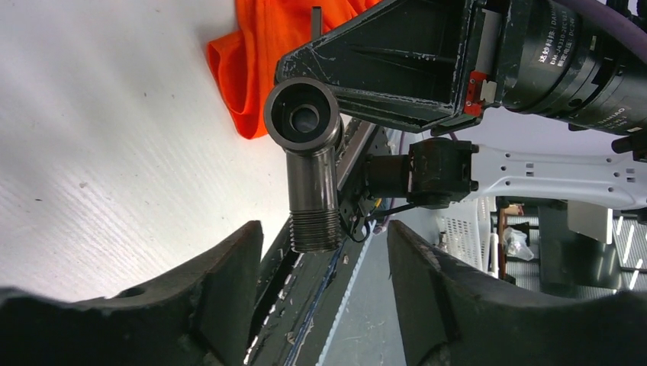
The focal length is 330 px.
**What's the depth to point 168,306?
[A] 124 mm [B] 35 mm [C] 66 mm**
C

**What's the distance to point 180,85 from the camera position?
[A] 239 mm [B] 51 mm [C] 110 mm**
A

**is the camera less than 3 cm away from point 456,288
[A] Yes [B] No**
B

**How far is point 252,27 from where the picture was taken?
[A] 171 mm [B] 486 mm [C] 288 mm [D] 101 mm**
C

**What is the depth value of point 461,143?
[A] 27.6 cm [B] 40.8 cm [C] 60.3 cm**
B

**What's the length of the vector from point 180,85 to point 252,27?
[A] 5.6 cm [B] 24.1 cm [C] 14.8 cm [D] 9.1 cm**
D

